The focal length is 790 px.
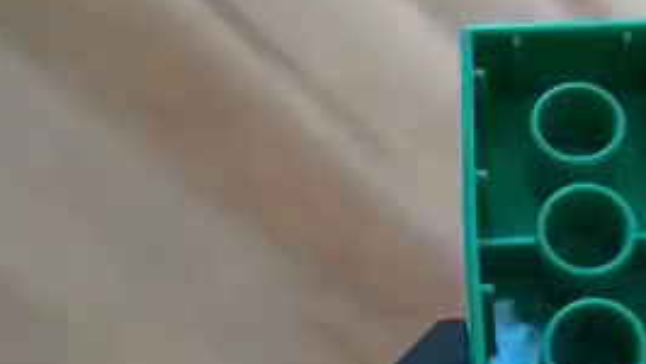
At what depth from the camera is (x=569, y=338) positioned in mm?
97

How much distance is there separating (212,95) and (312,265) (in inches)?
2.30

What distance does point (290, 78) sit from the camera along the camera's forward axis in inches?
9.91

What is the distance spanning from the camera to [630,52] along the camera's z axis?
108 mm

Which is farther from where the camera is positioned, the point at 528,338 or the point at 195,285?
the point at 195,285

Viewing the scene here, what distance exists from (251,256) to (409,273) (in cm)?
5.3

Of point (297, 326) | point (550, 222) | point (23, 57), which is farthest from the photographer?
point (297, 326)

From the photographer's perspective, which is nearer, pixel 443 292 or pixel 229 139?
pixel 229 139

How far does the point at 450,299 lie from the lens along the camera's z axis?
0.877 feet

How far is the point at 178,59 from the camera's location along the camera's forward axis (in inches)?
9.43

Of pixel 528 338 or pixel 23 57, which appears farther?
pixel 23 57

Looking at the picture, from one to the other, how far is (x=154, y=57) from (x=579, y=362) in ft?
0.558

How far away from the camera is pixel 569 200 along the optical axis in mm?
99

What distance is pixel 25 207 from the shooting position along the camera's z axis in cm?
22.3

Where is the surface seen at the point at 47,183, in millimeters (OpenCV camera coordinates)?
(-69, 1, 225)

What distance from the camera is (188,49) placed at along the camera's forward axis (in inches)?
9.48

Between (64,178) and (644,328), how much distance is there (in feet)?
0.558

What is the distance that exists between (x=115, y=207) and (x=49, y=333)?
0.036 m

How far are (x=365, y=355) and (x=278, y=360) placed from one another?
0.095ft

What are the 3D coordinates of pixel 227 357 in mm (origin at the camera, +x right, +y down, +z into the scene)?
(-27, 51, 239)

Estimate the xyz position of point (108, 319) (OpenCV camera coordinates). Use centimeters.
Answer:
(-5.6, 3.7, 22.8)

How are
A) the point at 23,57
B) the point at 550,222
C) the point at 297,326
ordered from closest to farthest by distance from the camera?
the point at 550,222
the point at 23,57
the point at 297,326

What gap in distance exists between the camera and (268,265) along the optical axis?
0.245 m
